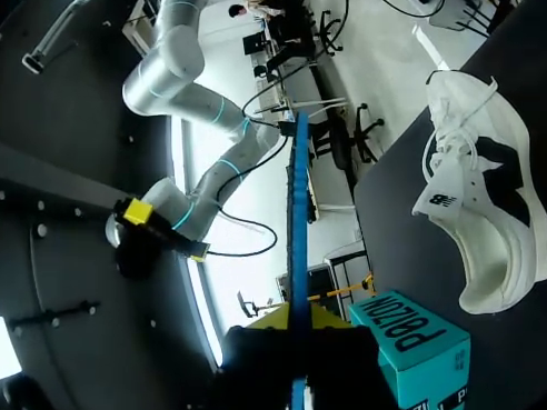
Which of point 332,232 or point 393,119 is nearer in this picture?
point 393,119

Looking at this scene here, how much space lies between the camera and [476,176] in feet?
0.500

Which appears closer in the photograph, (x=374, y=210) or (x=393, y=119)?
(x=374, y=210)

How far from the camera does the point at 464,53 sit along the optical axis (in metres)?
0.685

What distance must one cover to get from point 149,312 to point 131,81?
356.0 cm

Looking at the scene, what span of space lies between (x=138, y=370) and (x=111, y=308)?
94.0 cm

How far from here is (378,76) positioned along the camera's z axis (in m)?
1.718

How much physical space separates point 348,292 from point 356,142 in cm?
209.8

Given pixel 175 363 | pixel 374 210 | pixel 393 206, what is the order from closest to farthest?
pixel 393 206
pixel 374 210
pixel 175 363

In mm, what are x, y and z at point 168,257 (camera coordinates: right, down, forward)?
(-1586, 749, 3200)

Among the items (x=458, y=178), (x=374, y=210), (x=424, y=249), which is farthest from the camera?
(x=374, y=210)

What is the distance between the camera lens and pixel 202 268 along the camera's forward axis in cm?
328.7

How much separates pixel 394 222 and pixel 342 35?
2590mm

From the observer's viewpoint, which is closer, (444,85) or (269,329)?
(269,329)

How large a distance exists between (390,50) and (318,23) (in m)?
2.003

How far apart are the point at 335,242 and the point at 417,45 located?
2.741 m

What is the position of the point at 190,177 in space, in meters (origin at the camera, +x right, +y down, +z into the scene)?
(-1.300, -0.445, 3.505)

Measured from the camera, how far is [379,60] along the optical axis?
159.0 cm

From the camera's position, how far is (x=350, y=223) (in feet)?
10.825

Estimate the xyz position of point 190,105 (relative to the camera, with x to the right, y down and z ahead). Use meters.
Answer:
(-0.198, -0.236, 0.493)

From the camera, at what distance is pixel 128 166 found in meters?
3.316

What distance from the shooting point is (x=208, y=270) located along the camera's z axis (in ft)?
10.779

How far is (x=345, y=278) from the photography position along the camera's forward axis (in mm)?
3131
